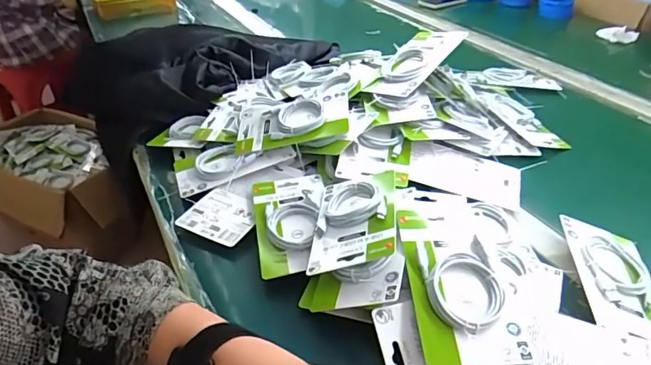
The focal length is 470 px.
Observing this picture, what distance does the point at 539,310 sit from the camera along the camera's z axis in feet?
1.534

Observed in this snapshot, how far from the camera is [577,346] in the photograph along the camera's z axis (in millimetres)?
438

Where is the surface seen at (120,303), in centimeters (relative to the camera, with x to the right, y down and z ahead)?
(-14.0, 8.2, 32.0)

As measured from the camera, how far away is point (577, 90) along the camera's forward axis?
3.195 ft

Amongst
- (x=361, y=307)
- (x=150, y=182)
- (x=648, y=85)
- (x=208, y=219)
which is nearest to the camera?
(x=361, y=307)

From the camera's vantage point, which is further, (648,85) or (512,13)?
(512,13)

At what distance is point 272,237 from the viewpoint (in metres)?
0.576

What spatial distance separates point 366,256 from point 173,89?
21.16 inches

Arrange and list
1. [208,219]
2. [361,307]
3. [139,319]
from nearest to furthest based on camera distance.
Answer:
1. [139,319]
2. [361,307]
3. [208,219]

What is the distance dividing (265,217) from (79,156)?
131.9 cm

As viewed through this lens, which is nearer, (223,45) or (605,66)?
(223,45)

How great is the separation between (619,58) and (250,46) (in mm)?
927

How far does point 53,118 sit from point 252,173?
1509 millimetres

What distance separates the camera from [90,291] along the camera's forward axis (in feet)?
1.069

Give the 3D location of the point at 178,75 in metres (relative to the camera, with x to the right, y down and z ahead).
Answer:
(-0.271, -0.198, 0.863)

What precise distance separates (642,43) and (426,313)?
109.3 centimetres

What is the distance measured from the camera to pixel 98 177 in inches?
56.71

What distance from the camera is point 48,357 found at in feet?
1.004

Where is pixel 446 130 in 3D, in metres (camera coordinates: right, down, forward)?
(0.184, -0.079, 0.714)

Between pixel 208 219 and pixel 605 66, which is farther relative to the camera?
pixel 605 66

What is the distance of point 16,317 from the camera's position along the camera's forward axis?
29.4cm

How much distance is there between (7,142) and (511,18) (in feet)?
5.867

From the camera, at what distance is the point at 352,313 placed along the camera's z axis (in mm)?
491
